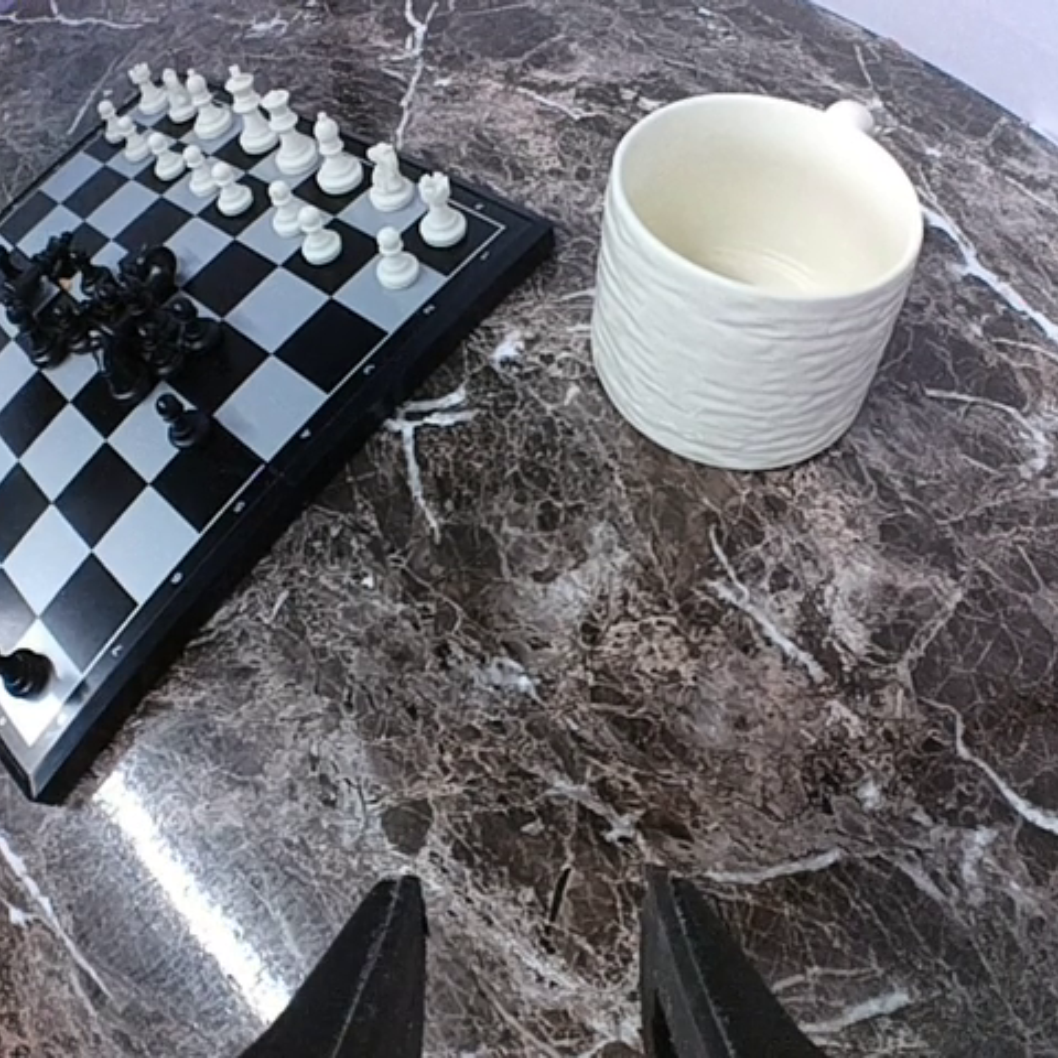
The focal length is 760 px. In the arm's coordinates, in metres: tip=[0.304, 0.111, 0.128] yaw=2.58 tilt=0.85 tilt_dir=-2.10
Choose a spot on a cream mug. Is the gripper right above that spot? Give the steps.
Cream mug: at (763, 230)
Going straight down, the gripper lands at: (551, 874)
Error right in the image ≈ 0.078 m
Error up in the image ≈ 0.201 m
Image right, in the arm's axes = (cos(yaw), sin(yaw)) = (cos(2.58), sin(2.58)) = (-0.846, 0.533)
Image up, in the arm's axes = (-sin(yaw), cos(yaw)) = (-0.533, -0.846)
Move = error right × image right + error up × image up = 0.078 × (-0.846, 0.533) + 0.201 × (-0.533, -0.846) = (-0.173, -0.128) m
Goal = tip + move = (0.304, 0.111) + (-0.173, -0.128) = (0.131, -0.017) m
Distance to move = √((-0.173)² + (-0.128)²) = 0.215 m
Lined up (within 0.02 m)? 0.215 ≥ 0.02, so no
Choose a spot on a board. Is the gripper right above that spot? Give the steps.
Board: at (38, 516)
Going straight down, the gripper lands at: (551, 874)
Error right in the image ≈ -0.189 m
Error up in the image ≈ 0.111 m
Image right, in the arm's axes = (cos(yaw), sin(yaw)) = (cos(2.58), sin(2.58)) = (-0.846, 0.533)
Image up, in the arm's axes = (-sin(yaw), cos(yaw)) = (-0.533, -0.846)
Move = error right × image right + error up × image up = -0.189 × (-0.846, 0.533) + 0.111 × (-0.533, -0.846) = (0.101, -0.195) m
Goal = tip + move = (0.304, 0.111) + (0.101, -0.195) = (0.405, -0.084) m
Distance to move = √(0.101² + (-0.195)²) = 0.220 m
Lined up (within 0.02 m)? 0.220 ≥ 0.02, so no
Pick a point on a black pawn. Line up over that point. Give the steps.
Black pawn: at (186, 424)
Going straight down, the gripper lands at: (551, 874)
Error right in the image ≈ -0.124 m
Error up in the image ≈ 0.141 m
Image right, in the arm's axes = (cos(yaw), sin(yaw)) = (cos(2.58), sin(2.58)) = (-0.846, 0.533)
Image up, in the arm's axes = (-sin(yaw), cos(yaw)) = (-0.533, -0.846)
Move = error right × image right + error up × image up = -0.124 × (-0.846, 0.533) + 0.141 × (-0.533, -0.846) = (0.030, -0.185) m
Goal = tip + move = (0.304, 0.111) + (0.030, -0.185) = (0.334, -0.074) m
Distance to move = √(0.030² + (-0.185)²) = 0.187 m
Already lined up (within 0.02 m)? 0.187 ≥ 0.02, so no
